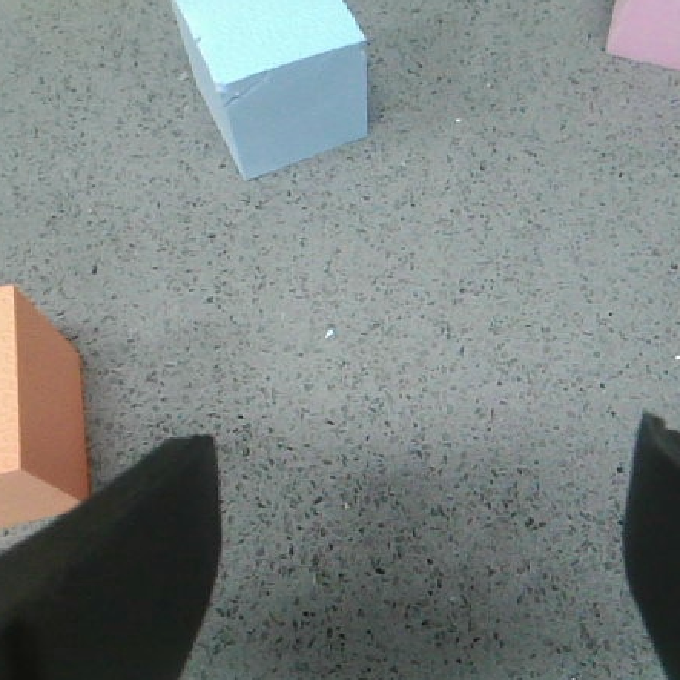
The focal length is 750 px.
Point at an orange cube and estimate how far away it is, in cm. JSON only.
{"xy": [8, 406], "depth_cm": 22.1}
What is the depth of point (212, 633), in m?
0.253
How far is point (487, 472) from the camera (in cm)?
28.2
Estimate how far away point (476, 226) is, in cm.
32.8
